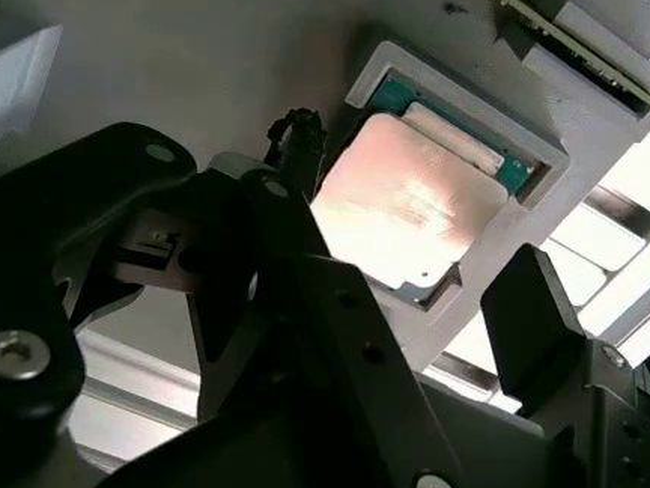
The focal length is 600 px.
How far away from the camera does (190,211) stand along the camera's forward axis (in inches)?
4.15

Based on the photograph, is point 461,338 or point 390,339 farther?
point 461,338

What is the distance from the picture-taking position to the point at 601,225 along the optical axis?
6.98 inches

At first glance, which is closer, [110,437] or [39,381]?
[39,381]

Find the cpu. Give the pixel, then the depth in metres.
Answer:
[399, 199], 0.152 metres

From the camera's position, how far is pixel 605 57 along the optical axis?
0.122 metres

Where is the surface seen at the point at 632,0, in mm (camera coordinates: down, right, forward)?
(-58, 73, 135)

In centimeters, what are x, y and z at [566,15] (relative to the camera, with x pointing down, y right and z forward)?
(-4.6, 4.9, 11.7)

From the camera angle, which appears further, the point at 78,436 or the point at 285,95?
the point at 78,436

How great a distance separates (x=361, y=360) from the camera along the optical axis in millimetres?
79

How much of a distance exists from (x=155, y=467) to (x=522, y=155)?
0.117 metres

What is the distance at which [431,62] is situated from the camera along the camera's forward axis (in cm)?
14.1

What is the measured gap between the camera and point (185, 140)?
6.49 inches

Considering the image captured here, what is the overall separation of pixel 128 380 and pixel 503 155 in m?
0.160

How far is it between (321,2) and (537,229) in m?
0.088

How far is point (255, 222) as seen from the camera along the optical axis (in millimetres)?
105

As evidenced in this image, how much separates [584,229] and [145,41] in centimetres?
13.5

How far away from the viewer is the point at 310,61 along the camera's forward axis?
150 mm
